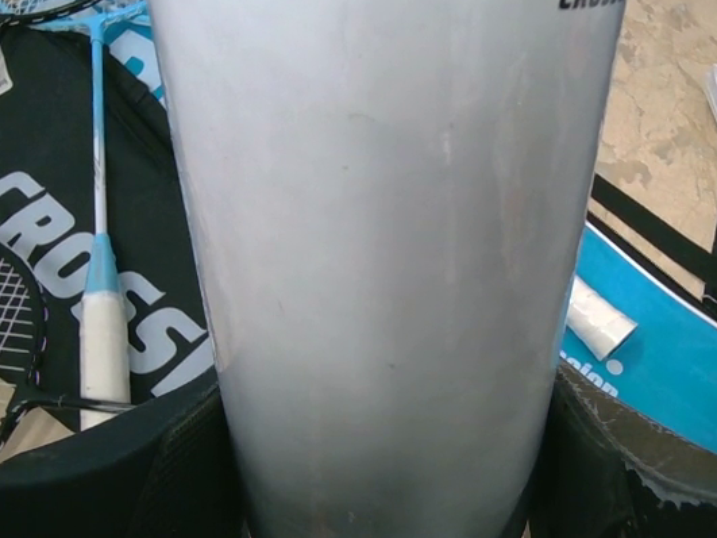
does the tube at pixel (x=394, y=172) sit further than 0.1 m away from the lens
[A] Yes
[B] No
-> [B] No
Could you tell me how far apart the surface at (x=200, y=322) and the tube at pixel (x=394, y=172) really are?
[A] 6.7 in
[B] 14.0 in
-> [B] 14.0 in
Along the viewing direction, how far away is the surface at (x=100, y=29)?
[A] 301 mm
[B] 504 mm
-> [B] 504 mm
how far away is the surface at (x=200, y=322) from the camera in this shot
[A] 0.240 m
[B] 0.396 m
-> [B] 0.396 m
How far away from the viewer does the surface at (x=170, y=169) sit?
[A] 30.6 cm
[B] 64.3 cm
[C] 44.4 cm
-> [C] 44.4 cm
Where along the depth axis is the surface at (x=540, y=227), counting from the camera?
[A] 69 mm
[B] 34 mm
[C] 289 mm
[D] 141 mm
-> [A] 69 mm
